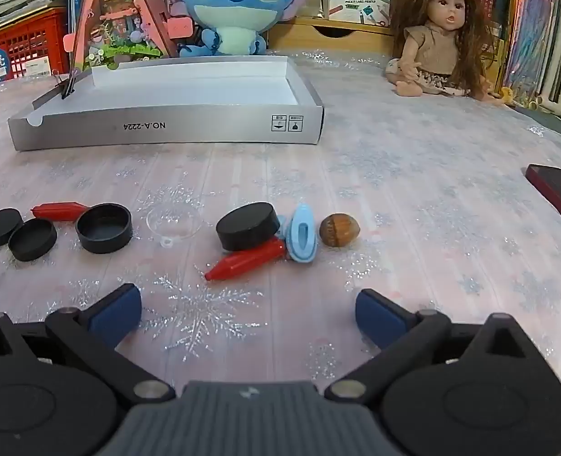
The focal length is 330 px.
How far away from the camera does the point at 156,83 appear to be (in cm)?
41.7

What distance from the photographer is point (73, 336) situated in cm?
6.8

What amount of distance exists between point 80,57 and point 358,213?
48.9cm

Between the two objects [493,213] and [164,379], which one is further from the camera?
[493,213]

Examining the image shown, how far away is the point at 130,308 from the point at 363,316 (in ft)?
0.308

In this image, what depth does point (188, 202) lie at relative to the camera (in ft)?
0.698

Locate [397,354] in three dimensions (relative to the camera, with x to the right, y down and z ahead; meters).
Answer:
(0.027, 0.029, 0.071)

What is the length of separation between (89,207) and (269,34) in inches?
18.90

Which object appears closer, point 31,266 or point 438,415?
point 438,415

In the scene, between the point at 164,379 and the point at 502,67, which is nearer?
the point at 164,379

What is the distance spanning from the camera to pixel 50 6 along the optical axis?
396mm

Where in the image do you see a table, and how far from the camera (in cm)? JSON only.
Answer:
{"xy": [413, 158], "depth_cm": 28.7}

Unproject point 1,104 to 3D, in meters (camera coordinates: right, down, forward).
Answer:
(-0.452, -0.198, 0.383)

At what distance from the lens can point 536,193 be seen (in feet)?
0.876

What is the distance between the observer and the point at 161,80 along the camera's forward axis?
431 millimetres

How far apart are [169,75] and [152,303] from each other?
0.391 meters

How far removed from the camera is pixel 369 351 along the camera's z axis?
141 millimetres

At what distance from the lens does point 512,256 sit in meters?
0.194
